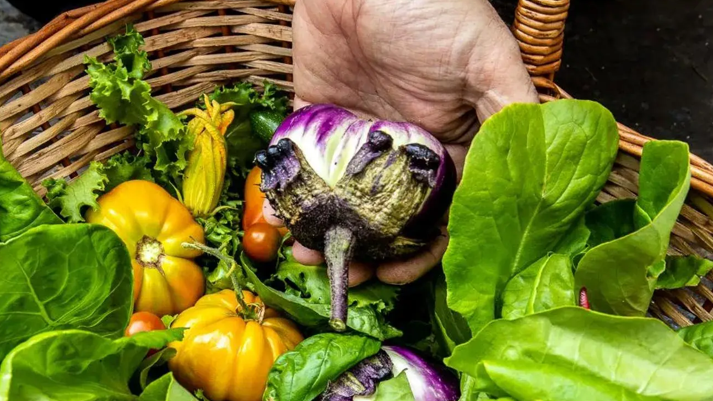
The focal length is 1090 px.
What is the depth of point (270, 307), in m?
0.60
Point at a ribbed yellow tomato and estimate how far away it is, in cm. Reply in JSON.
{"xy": [155, 244], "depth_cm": 59.7}
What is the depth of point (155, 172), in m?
0.63
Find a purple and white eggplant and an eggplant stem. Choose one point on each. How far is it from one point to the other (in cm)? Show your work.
Purple and white eggplant: pixel (355, 188), depth ≈ 52.8 cm
Eggplant stem: pixel (338, 272), depth ≈ 54.5 cm
Gap in the image plane ≈ 4.1 cm
Depth gap = 54.5 - 52.8 = 1.7 cm
Total distance = √(gap in the image plane² + depth gap²) = √(4.1² + 1.7²) = 4.4 cm
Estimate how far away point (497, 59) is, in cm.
55.3
